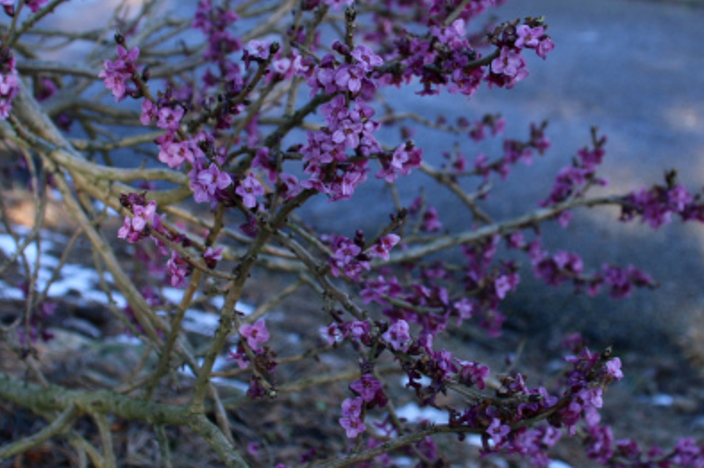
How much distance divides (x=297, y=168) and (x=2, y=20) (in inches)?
96.2

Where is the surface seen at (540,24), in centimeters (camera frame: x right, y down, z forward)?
(23, -26, 132)

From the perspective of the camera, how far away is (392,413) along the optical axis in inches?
65.9

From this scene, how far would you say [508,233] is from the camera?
206 cm

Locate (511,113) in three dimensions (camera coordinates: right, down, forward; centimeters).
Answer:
(86, -65, 570)

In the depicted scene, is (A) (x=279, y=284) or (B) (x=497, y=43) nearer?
(B) (x=497, y=43)

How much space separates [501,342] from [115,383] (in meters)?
1.53

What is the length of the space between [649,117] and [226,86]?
14.2 feet

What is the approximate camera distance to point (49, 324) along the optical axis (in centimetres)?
285

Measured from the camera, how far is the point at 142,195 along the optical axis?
1.34 metres

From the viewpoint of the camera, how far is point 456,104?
19.0 ft

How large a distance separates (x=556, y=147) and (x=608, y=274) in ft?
10.8

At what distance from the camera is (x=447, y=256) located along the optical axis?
363 centimetres

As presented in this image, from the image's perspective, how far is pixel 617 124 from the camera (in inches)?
219

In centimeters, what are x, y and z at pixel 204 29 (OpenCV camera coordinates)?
(-30, -42, 219)

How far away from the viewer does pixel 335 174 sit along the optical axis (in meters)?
1.21

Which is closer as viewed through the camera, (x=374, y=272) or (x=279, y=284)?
(x=374, y=272)

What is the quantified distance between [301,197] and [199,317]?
207cm

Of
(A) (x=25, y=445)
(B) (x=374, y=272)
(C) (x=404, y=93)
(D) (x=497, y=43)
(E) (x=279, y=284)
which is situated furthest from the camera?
(C) (x=404, y=93)

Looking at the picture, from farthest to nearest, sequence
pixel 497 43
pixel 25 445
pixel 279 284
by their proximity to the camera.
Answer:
1. pixel 279 284
2. pixel 25 445
3. pixel 497 43

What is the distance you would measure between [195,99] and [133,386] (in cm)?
52

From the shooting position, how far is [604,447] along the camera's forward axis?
187 centimetres
